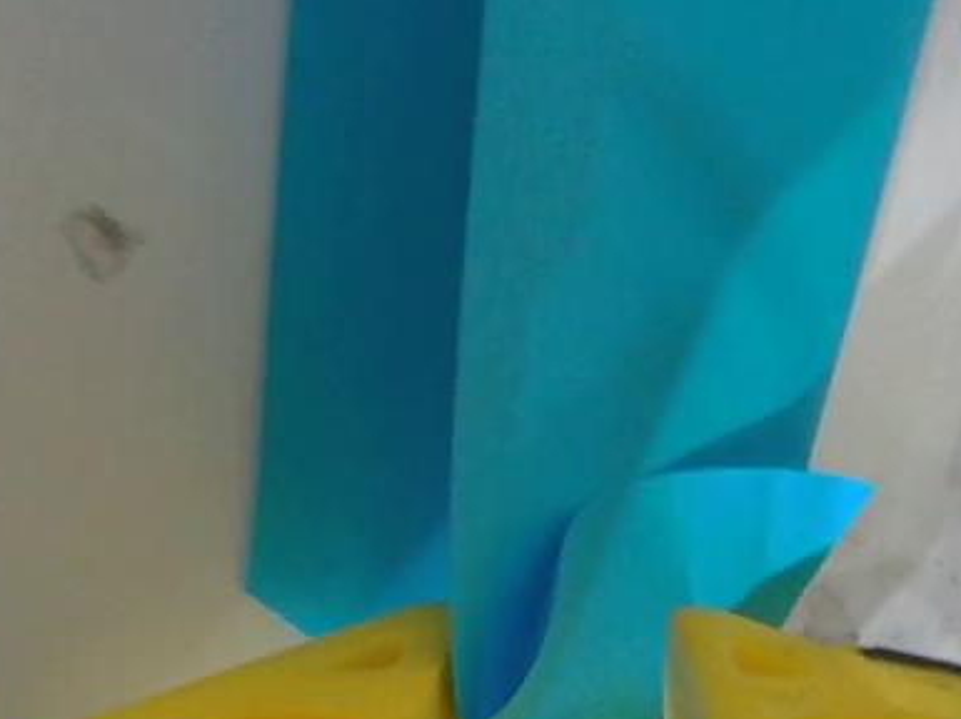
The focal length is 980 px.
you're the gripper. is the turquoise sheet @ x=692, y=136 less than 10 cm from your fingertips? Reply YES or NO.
YES
